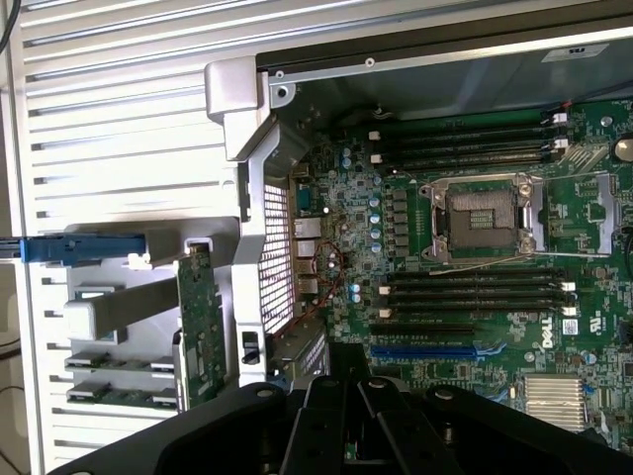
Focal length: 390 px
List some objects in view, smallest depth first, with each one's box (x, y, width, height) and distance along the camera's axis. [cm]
blue expansion slot: [0, 234, 146, 32]; 29.6 cm
black RAM slot: [388, 291, 180, 13]; 31.8 cm
black RAM slot: [388, 266, 179, 16]; 31.9 cm
black RAM slot: [377, 123, 190, 26]; 32.0 cm
black RAM slot: [384, 152, 171, 22]; 32.1 cm
black RAM slot: [391, 277, 168, 16]; 32.2 cm
silver heat sink: [525, 374, 61, 57]; 32.4 cm
black RAM slot: [389, 301, 171, 14]; 32.5 cm
metal CPU socket: [419, 173, 127, 90]; 33.2 cm
black RAM slot: [381, 140, 170, 24]; 33.6 cm
black RAM slot: [373, 133, 187, 21]; 33.7 cm
green circuit board: [291, 100, 342, 354]; 33.7 cm
black RAM slot: [383, 148, 168, 21]; 34.3 cm
green circuit board: [174, 244, 52, 167]; 34.5 cm
black RAM slot: [370, 323, 106, 12]; 35.4 cm
blue expansion slot: [370, 343, 135, 17]; 35.8 cm
green circuit board: [67, 382, 110, 28]; 42.3 cm

